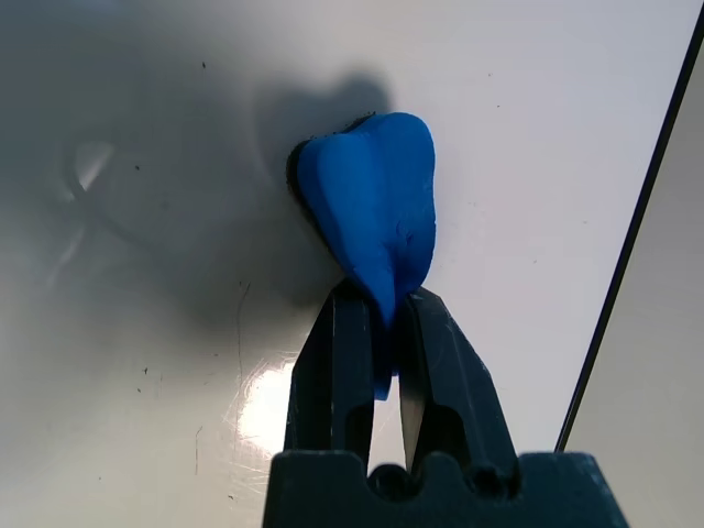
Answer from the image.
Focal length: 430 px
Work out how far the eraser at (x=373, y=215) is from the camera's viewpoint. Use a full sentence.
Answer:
Seen from the camera, the eraser at (x=373, y=215) lies at a depth of 105 mm.
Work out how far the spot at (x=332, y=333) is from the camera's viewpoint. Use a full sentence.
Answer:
Seen from the camera, the spot at (x=332, y=333) lies at a depth of 94 mm.
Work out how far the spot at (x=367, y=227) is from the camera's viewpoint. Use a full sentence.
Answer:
Seen from the camera, the spot at (x=367, y=227) lies at a depth of 105 mm.
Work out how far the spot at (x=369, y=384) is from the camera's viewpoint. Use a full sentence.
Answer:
Seen from the camera, the spot at (x=369, y=384) lies at a depth of 82 mm.
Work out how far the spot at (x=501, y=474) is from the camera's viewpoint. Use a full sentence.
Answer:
Seen from the camera, the spot at (x=501, y=474) lies at a depth of 64 mm.
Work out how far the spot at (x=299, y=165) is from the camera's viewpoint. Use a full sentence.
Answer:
Seen from the camera, the spot at (x=299, y=165) lies at a depth of 103 mm.
